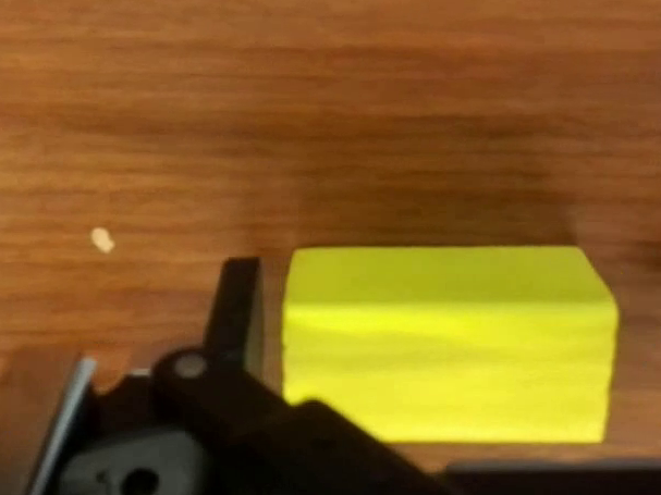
For this image, determine the depth of the block located at (451, 359). A rough figure will do. Tell me briefly.
Depth: 148 mm.
How far off is the spot at pixel (194, 112) from whoever took this picture? A rough figure will do. Tell me briefly.
It's about 167 mm away.
For this image, determine the depth of the spot at pixel (195, 12). A rough figure will do. Tell me briefly.
About 160 mm from the camera.
Measure the spot at pixel (325, 308) to the block located at (451, 359), straight line. A rough figure will do. Tell me briefly.
~25 mm
